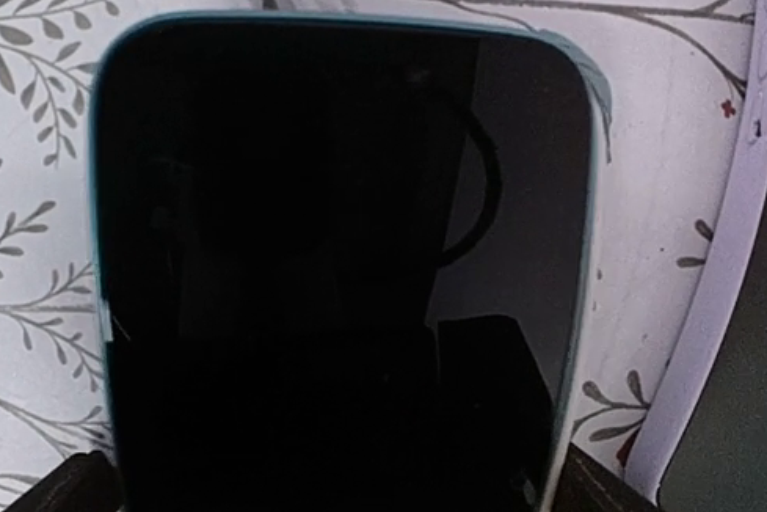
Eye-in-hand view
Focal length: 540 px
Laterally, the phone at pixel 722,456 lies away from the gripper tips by 84 millimeters to the right.
